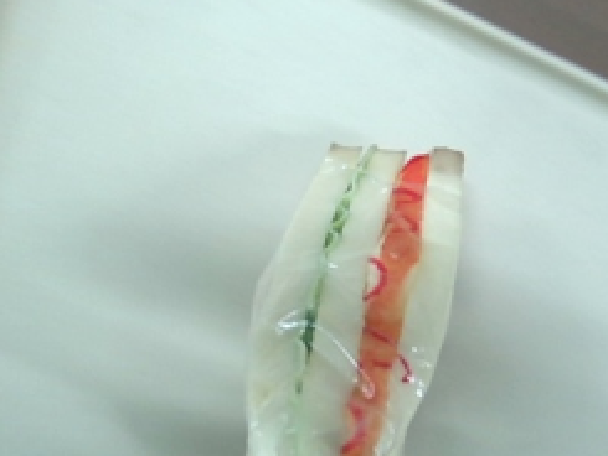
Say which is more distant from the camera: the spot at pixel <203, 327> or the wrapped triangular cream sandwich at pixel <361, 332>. The spot at pixel <203, 327>.
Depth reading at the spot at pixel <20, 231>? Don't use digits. Ten inches.
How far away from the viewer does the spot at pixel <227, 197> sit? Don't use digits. Ten inches.
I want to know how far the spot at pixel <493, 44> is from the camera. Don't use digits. Nine inches.
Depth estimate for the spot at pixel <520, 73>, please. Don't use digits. Nine inches.
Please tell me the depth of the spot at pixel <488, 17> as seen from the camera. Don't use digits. Nine inches.
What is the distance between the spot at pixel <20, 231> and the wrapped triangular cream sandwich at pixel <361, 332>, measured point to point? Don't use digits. Seven inches.
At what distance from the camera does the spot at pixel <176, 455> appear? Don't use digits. Ten inches.
